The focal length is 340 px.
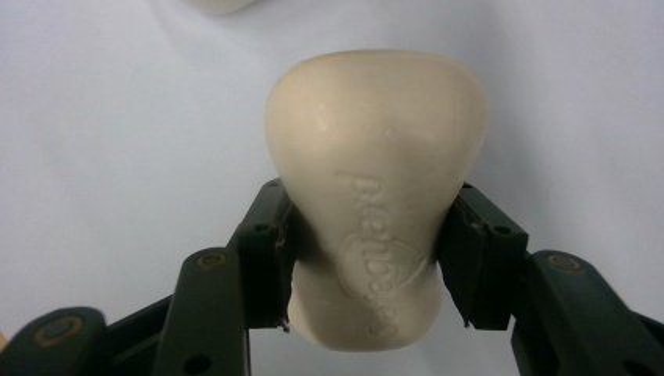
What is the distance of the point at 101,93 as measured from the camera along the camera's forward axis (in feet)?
0.509

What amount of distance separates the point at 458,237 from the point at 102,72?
16.6 cm

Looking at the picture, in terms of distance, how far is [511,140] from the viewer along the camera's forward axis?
0.160 meters

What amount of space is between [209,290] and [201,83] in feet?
0.408

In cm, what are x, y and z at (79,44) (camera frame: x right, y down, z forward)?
(-11.3, -6.4, 15.2)

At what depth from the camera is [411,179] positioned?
66mm

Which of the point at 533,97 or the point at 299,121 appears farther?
the point at 533,97

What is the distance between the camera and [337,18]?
0.496 ft

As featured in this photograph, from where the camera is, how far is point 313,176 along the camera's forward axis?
2.62 inches

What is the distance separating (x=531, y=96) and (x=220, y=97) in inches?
5.67

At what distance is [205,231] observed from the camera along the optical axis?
0.544 ft

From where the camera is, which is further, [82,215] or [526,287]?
[82,215]

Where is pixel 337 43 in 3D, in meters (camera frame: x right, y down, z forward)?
(0.003, -0.065, 0.153)

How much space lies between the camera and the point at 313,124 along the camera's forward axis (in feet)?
0.209

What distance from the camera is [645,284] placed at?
6.76 inches

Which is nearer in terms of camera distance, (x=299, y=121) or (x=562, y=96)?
(x=299, y=121)

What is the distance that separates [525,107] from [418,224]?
0.120 metres

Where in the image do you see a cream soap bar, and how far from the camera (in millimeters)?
(376, 196), 67 millimeters
